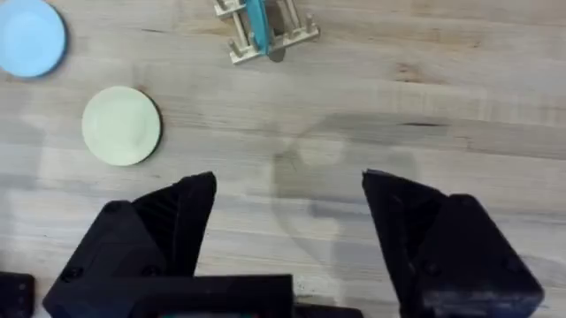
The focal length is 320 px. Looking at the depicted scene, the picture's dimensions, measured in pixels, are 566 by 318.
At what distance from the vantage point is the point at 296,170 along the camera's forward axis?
1.530 feet

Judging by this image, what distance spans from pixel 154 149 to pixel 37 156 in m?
0.18

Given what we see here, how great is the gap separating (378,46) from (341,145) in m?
0.15

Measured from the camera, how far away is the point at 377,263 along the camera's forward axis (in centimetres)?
46.8

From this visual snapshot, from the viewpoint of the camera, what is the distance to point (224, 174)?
18.55 inches

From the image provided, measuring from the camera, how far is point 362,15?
45.3 centimetres

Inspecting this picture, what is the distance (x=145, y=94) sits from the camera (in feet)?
1.55

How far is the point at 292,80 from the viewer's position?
461 millimetres

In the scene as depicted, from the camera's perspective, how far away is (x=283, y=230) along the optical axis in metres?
0.47

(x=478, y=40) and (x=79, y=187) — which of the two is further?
(x=79, y=187)

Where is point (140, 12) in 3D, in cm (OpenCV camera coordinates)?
(-21.1, -20.4, 46.5)

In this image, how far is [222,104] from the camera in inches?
18.36

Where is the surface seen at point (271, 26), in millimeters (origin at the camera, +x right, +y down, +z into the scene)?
(-22, -178, 450)

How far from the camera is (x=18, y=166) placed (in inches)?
19.01

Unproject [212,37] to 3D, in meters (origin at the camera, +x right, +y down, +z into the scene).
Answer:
(-0.106, -0.167, 0.462)

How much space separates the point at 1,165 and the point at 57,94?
139mm

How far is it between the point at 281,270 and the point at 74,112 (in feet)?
1.26

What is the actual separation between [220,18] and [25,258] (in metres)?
0.46

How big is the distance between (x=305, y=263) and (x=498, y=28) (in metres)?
0.43
